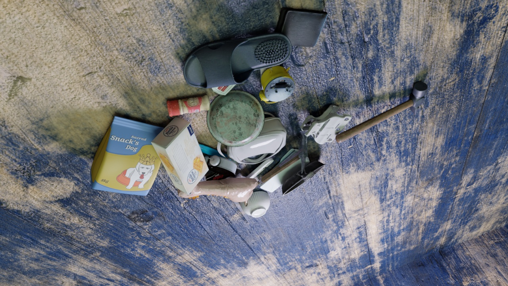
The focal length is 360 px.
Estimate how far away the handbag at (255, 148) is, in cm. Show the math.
Edges: (233, 161), (280, 119)
Real span: about 19.3 cm
Span in pixels = sqrt((280 - 233)^2 + (161 - 119)^2) = 63 px
Distance from the camera = focal length * real span / span in pixels = 360 * 19.3 / 63 = 110.3 cm
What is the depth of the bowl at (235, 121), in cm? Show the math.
Edges: (206, 118), (264, 118)
Real span: about 15.4 cm
Span in pixels = 264 - 206 = 58 px
Distance from the camera = focal length * real span / span in pixels = 360 * 15.4 / 58 = 95.6 cm
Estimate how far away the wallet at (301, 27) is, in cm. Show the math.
Edges: (276, 25), (323, 25)
Real span: about 11.1 cm
Span in pixels = 323 - 276 = 47 px
Distance from the camera = focal length * real span / span in pixels = 360 * 11.1 / 47 = 85.0 cm
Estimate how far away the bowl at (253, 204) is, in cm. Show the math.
Edges: (239, 203), (270, 203)
Real span: about 11.7 cm
Span in pixels = 270 - 239 = 31 px
Distance from the camera = focal length * real span / span in pixels = 360 * 11.7 / 31 = 135.9 cm
